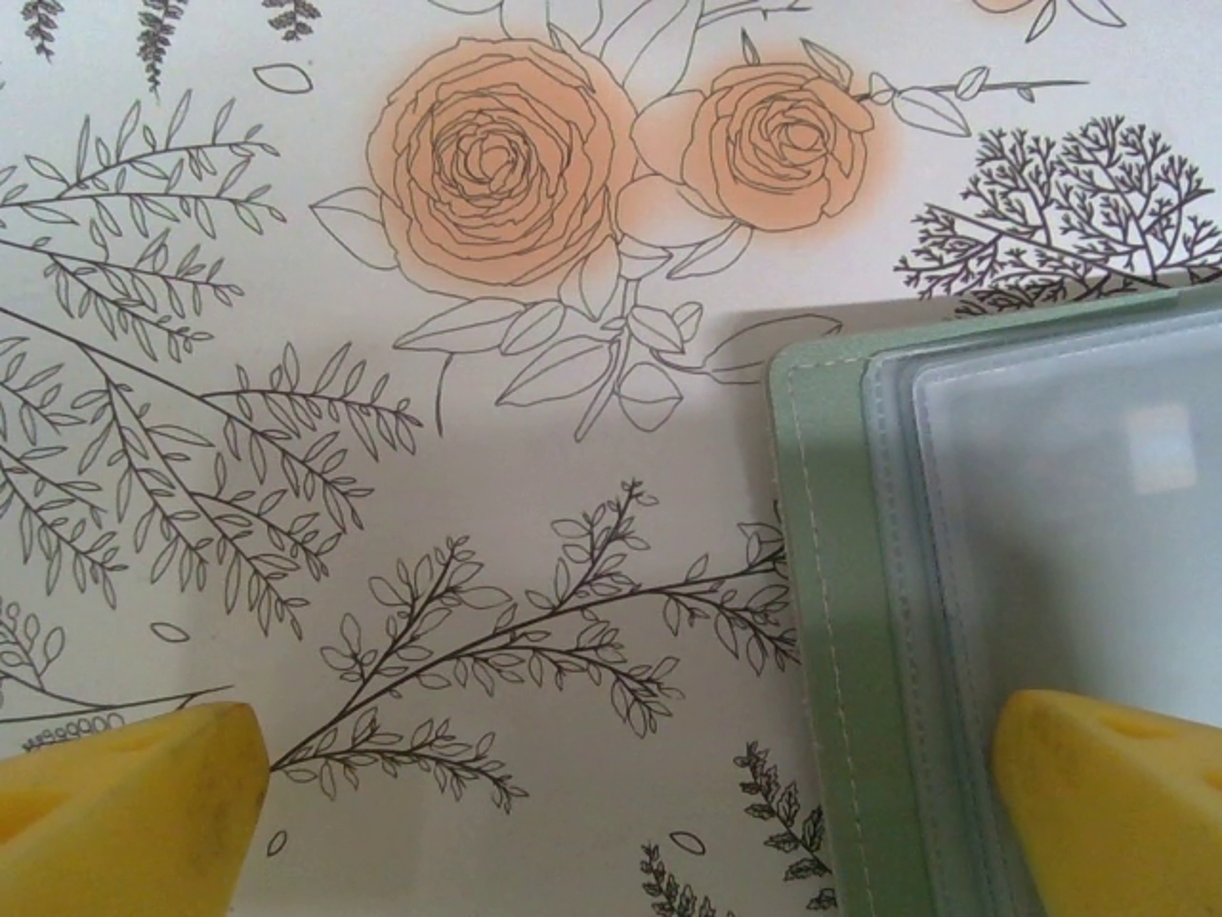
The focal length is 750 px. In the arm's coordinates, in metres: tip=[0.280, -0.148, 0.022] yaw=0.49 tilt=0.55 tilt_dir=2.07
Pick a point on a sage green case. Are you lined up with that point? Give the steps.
Sage green case: at (905, 807)
Going straight down, the gripper lands at: (632, 712)
Gap right in the picture ≈ 0.036 m
Gap up in the picture ≈ -0.011 m
Picture right, in the arm's axes = (cos(yaw), sin(yaw)) = (cos(0.49), sin(0.49)) = (0.882, 0.471)
Picture up, in the arm's axes = (-sin(yaw), cos(yaw)) = (-0.471, 0.882)
Move = gap right * picture right + gap up * picture up = 0.036 * (0.882, 0.471) + (-0.011) * (-0.471, 0.882) = (0.037, 0.007) m
Goal = tip + move = (0.280, -0.148) + (0.037, 0.007) = (0.317, -0.141) m
Distance to move = sqrt(0.037^2 + 0.007^2) = 0.038 m
Lined up (within 0.02 m)? 0.038 >= 0.02, so no
